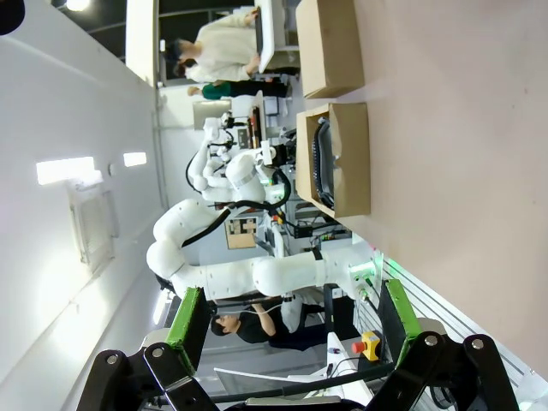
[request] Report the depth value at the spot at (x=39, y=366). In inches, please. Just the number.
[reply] 57.2
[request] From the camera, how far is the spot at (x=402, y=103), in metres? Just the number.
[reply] 0.480
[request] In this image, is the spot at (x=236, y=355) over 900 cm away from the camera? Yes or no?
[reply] no
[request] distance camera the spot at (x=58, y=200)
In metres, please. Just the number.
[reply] 2.105
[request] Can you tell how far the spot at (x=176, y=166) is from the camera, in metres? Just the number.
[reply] 5.584
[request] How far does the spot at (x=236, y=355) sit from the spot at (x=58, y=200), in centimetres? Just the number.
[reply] 338.5
